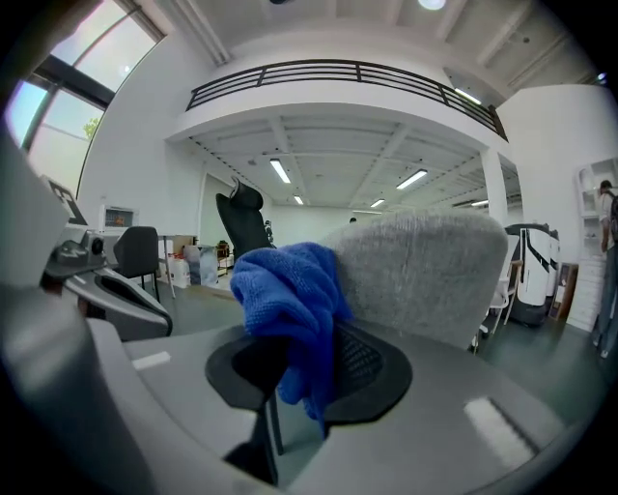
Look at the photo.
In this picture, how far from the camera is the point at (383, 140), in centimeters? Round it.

It's about 211 centimeters away.

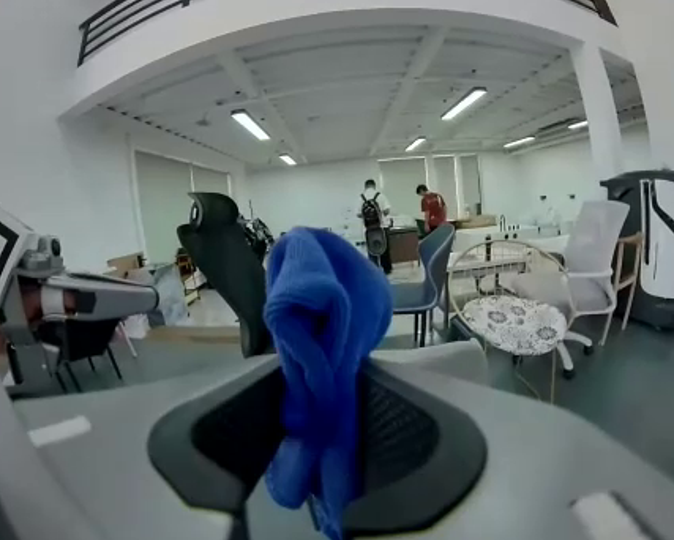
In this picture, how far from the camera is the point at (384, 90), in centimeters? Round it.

It's about 282 centimeters away.

